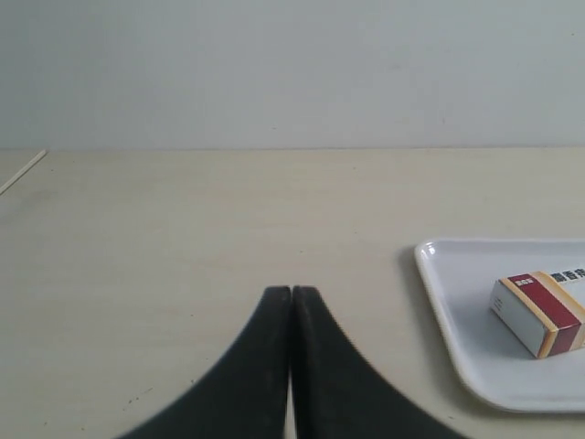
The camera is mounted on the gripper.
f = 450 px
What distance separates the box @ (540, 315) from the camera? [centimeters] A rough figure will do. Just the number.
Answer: 33
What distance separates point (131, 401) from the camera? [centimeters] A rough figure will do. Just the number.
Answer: 31
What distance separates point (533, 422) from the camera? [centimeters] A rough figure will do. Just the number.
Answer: 29
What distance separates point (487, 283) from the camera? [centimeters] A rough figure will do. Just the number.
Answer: 41
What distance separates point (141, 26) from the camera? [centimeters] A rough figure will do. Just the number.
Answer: 58
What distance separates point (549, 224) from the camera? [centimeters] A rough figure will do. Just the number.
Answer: 50
